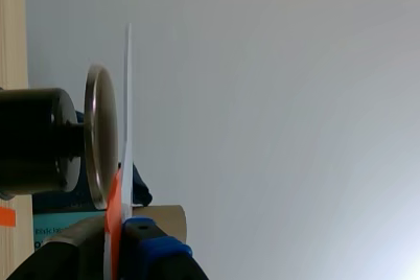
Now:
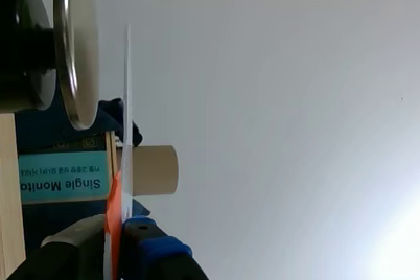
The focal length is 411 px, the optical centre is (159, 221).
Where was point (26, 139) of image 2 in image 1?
[42, 200]
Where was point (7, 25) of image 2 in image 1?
[44, 123]
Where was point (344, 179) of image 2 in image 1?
[351, 237]
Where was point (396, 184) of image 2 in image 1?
[403, 242]
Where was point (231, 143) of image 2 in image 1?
[238, 202]
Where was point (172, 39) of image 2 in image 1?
[181, 105]
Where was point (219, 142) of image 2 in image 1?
[226, 201]
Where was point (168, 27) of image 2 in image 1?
[177, 94]
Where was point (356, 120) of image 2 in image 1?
[360, 180]
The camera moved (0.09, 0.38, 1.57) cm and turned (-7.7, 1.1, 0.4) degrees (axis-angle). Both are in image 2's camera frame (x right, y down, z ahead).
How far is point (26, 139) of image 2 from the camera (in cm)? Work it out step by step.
In image 1: (42, 200)
Lens distortion: small
Corrected for the turn = (42, 200) rotated by (7.7, -1.1, -0.4) degrees = (31, 144)
Parallax in x = 31 − 26 = 5 px, too small to triangulate
Depth by eye ≈ 54.0 cm
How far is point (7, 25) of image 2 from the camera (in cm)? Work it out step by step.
In image 1: (44, 123)
Lens distortion: small
Corrected for the turn = (44, 123) rotated by (7.7, -1.1, -0.4) degrees = (29, 62)
Parallax in y = 62 − 25 = 37 px
Pixels from centre = 62 − 221 = -159 px
Depth = (focal length × move down − pixels from centre × move ahead) / parallax = (411 × 0.38 − (-159) × 1.57) / 37 = (156.18 − (-249.63)) / 37 = 405.81 / 37 = 11.0 cm
